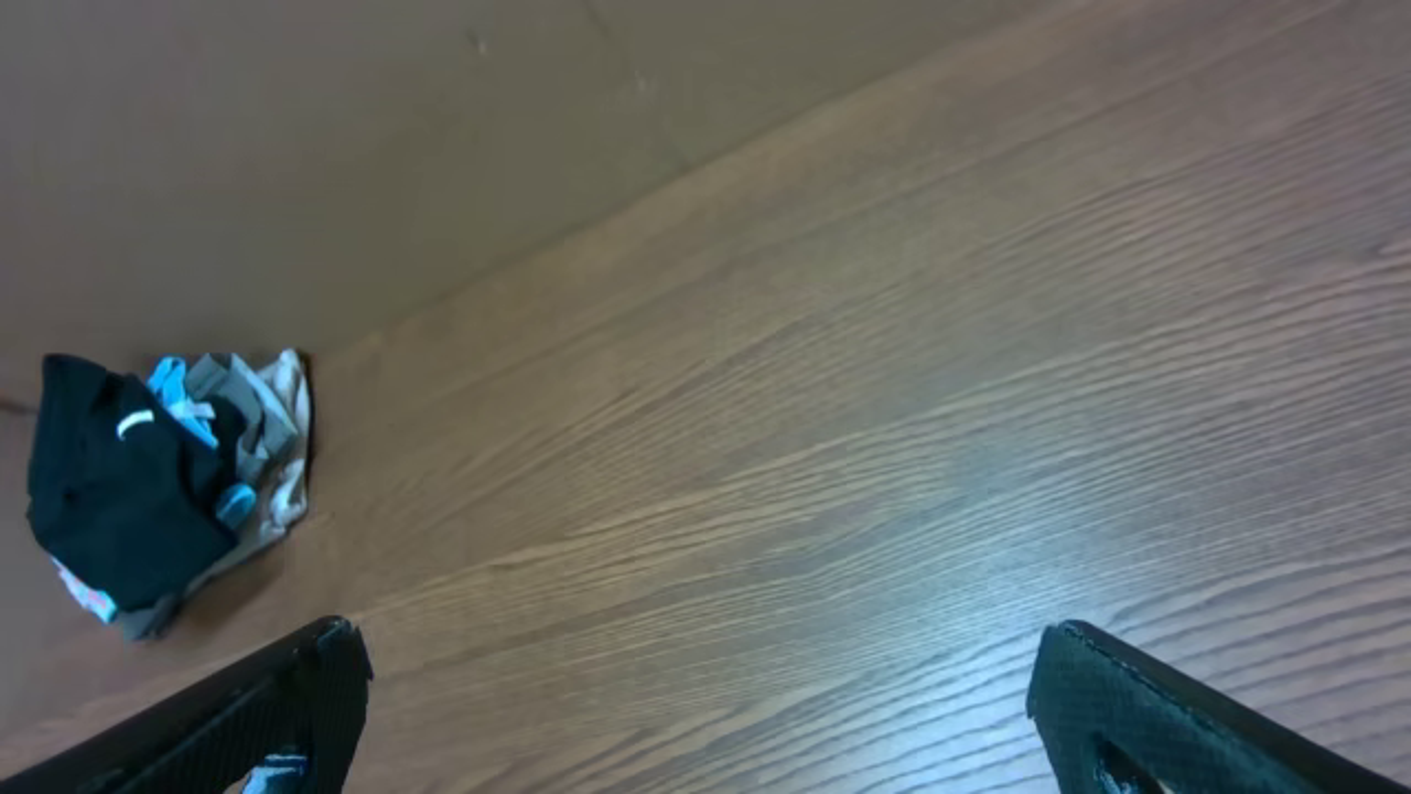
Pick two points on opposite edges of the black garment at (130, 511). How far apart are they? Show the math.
True size ≈ 21.7 cm
Edge pixels: (117, 605), (148, 391)
Apparent size = √((148 - 117)² + (605 - 391)²) = 216 px
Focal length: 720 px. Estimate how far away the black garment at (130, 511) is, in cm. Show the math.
Depth = focal length · true size / apparent size = 720 · 21.7 / 216 = 72.3 cm
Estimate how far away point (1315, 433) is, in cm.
39.3
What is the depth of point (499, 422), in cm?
70.2
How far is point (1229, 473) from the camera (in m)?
0.40
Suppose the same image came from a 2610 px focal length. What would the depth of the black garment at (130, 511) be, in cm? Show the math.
Depth = focal length · true size / apparent size = 2610 · 21.7 / 216 = 262.2 cm
